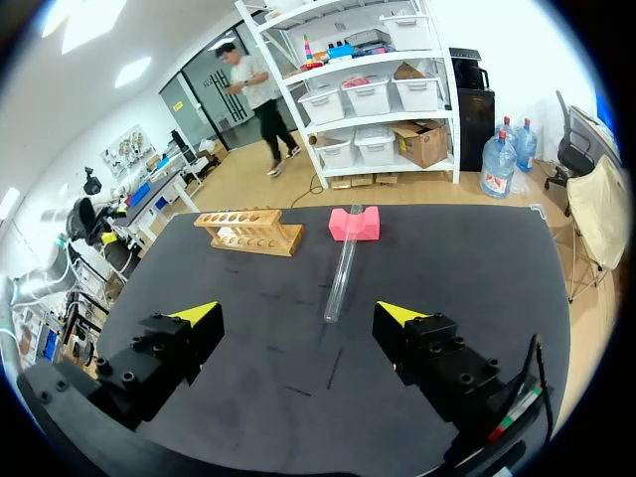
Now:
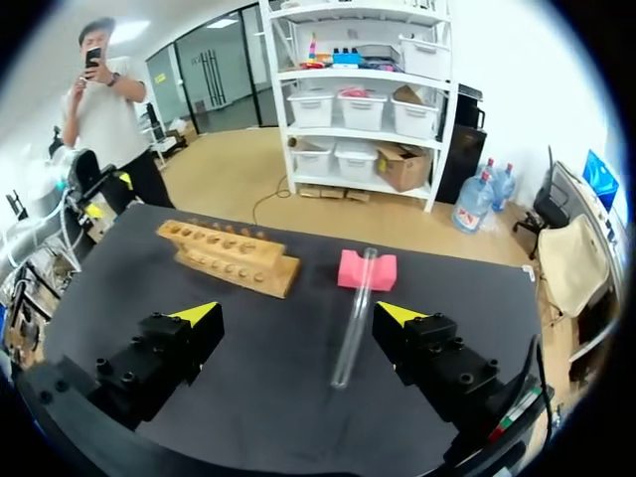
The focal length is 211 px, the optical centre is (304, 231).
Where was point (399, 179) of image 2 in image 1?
[420, 155]
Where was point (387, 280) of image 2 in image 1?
[370, 226]
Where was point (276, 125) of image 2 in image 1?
[296, 128]
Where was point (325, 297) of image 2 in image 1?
[324, 251]
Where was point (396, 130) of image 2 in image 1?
[404, 108]
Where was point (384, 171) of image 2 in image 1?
[405, 150]
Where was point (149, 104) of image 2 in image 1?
[174, 132]
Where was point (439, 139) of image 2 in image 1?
[449, 108]
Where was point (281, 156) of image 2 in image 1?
[307, 155]
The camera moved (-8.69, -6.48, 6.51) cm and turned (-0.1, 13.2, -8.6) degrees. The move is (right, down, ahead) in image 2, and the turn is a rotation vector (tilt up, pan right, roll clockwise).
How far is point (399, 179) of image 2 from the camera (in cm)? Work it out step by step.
Match in image 1: (420, 155)
Lens distortion: too large to triangulate
Depth ≈ 133.1 cm
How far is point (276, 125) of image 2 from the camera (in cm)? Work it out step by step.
Match in image 1: (296, 128)
Lens distortion: too large to triangulate
Depth ≈ 322.8 cm
